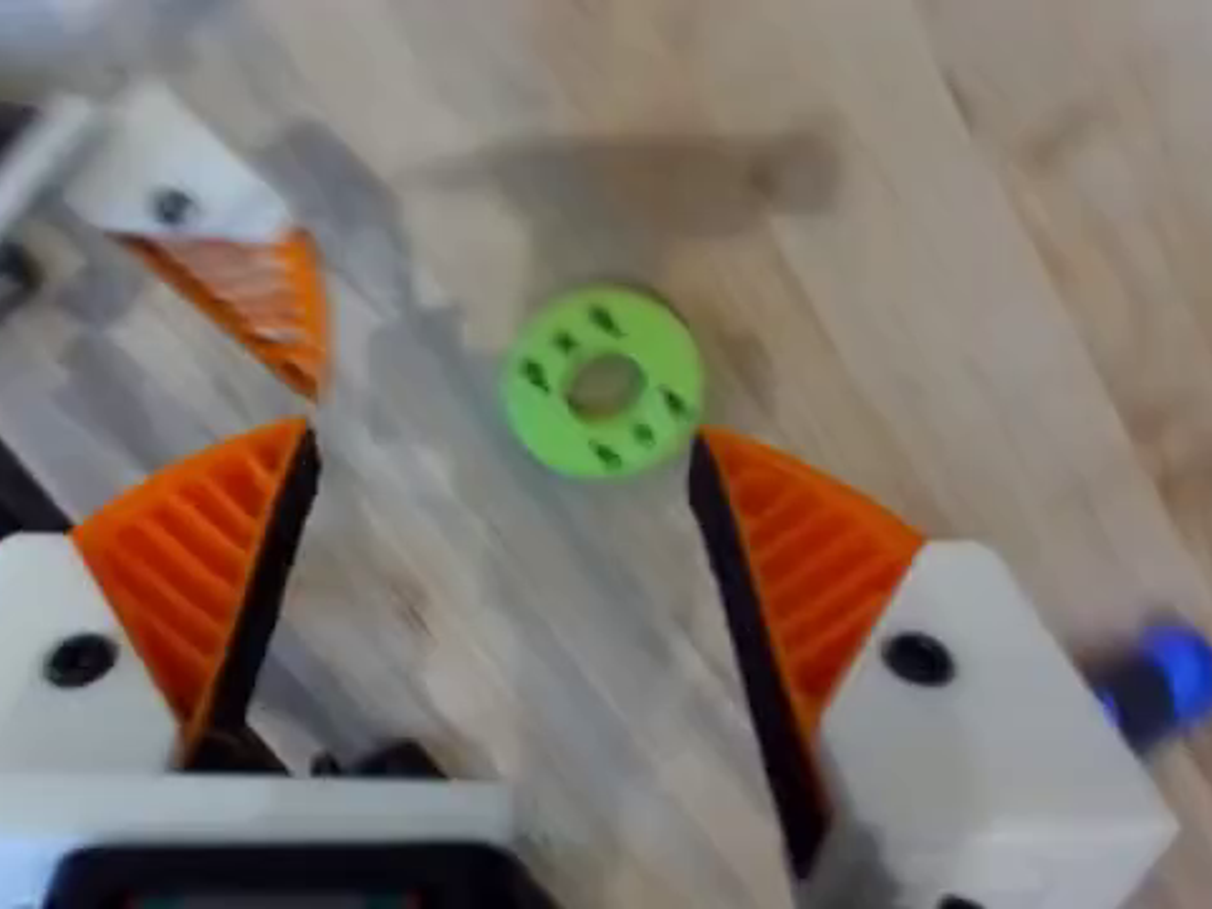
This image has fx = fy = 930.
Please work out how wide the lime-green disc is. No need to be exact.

9 cm.

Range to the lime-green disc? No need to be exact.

42 cm.

